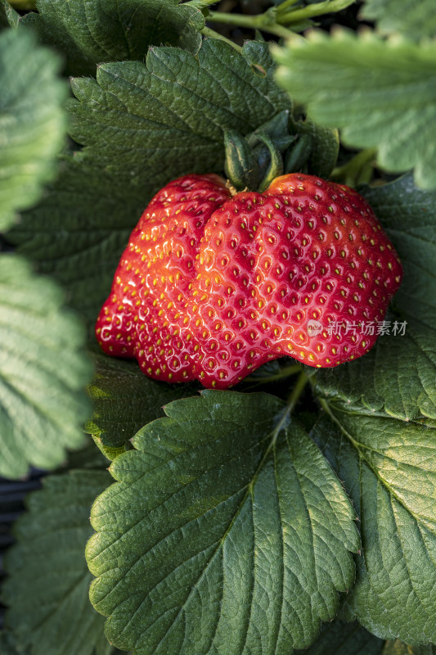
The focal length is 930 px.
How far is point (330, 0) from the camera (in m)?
0.197
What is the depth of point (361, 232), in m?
0.181
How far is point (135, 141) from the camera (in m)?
0.192
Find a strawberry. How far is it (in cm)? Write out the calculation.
Location: (248, 279)
Endpoints: (103, 306), (395, 252)
Size in pixels = sqrt((395 - 103)**2 + (306 - 252)**2) = 297 px
Actual size ~ 5.8 cm
Depth = focal length * actual size / size in pixels = 930 * 5.8 / 297 = 18.2 cm
